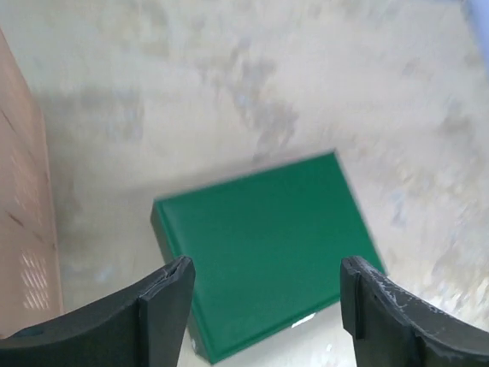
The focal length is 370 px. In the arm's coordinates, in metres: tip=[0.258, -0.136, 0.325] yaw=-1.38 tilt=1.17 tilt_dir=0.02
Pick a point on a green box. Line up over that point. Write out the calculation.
Green box: at (266, 228)
Going straight down, the gripper lands at: (181, 300)
Offset right in the picture: about 0.073 m
Offset up in the picture: about 0.072 m
Picture right, in the arm's axes = (cos(yaw), sin(yaw)) = (cos(-1.38), sin(-1.38)) = (0.190, -0.982)
Picture up, in the arm's axes = (-sin(yaw), cos(yaw)) = (0.982, 0.190)
Move = offset right * picture right + offset up * picture up = 0.073 * (0.190, -0.982) + 0.072 * (0.982, 0.190) = (0.085, -0.058) m
Goal = tip + move = (0.258, -0.136) + (0.085, -0.058) = (0.343, -0.194) m
Distance to move = sqrt(0.085^2 + (-0.058)^2) = 0.103 m
Lined up to begin with (within 0.02 m)? 0.103 >= 0.02, so no
